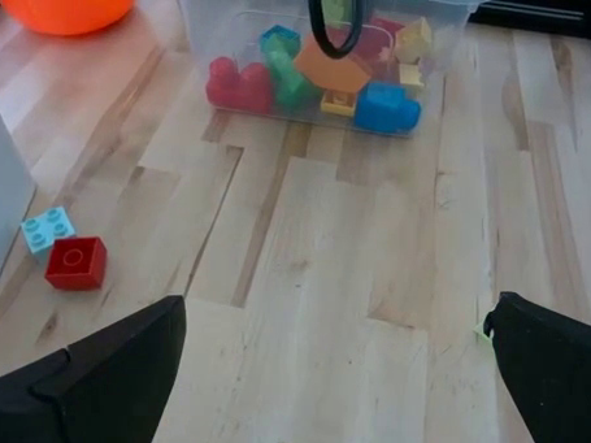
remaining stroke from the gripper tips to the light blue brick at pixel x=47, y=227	19.8 cm.
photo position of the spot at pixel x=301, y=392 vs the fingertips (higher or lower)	Lower.
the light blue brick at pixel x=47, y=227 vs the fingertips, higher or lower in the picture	Higher.
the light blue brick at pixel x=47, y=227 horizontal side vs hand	Left.
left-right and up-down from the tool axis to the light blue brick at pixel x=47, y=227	19.7 cm to the left, 4.4 cm down.
